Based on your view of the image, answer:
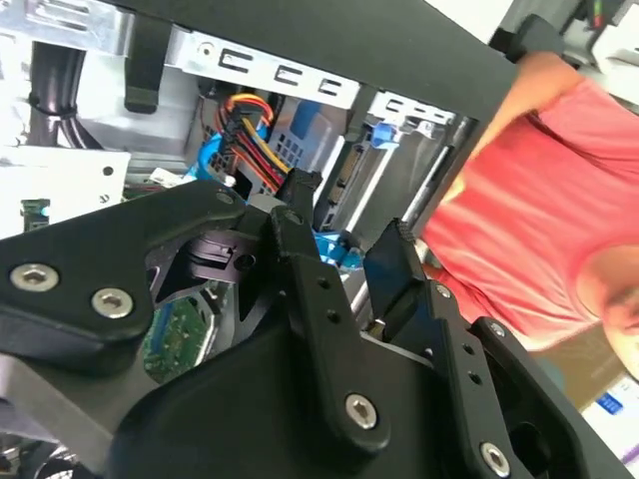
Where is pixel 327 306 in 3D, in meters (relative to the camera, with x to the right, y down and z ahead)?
(0.002, 0.014, 0.083)

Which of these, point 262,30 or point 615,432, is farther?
point 615,432

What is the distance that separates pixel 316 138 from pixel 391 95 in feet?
0.187

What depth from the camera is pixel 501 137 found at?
74.2 cm

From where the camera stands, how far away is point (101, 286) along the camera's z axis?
6.6 centimetres

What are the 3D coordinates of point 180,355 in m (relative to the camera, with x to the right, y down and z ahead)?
(-0.137, 0.118, 0.394)

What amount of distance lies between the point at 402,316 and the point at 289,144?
15.2cm

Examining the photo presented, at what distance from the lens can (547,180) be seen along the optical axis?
69.6 cm

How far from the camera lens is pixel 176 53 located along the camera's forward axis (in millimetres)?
109

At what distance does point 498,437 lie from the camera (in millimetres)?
71

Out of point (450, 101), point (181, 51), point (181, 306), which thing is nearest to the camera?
point (181, 51)

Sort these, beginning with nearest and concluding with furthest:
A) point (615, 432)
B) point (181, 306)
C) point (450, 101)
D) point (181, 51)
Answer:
point (181, 51) < point (450, 101) < point (181, 306) < point (615, 432)

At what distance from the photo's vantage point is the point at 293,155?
241 millimetres

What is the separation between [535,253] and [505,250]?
51 mm

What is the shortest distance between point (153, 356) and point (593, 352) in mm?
3068

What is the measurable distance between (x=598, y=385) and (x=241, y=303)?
131.09 inches

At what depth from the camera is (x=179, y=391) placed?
60 mm

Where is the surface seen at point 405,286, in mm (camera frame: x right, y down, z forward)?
(28, 16, 127)

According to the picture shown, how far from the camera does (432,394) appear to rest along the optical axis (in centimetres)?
8.3

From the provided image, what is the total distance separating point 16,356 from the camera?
58 millimetres

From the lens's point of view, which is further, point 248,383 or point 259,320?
point 259,320

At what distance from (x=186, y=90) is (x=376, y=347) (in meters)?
0.274

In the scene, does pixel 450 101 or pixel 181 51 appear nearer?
pixel 181 51
